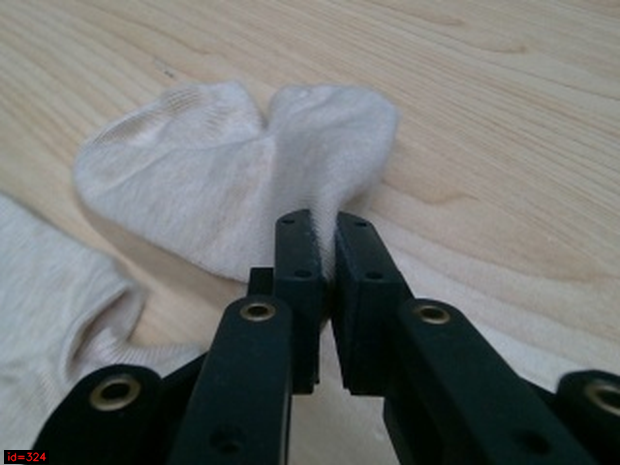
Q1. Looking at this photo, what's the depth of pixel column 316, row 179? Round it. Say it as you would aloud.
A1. twelve centimetres

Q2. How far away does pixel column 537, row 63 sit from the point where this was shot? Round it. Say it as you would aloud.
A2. twenty centimetres

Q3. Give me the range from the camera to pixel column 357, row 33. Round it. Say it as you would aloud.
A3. twenty-one centimetres

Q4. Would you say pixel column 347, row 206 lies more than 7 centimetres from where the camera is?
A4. yes

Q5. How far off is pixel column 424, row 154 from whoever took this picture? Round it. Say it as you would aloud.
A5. seventeen centimetres

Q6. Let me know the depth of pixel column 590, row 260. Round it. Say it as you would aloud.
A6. fifteen centimetres

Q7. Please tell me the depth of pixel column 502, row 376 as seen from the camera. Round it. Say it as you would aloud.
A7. six centimetres

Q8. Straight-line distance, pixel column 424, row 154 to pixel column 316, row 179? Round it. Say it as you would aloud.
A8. seven centimetres

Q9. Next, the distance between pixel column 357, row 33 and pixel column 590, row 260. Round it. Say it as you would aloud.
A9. fourteen centimetres

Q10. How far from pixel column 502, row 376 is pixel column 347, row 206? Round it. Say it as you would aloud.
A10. seven centimetres

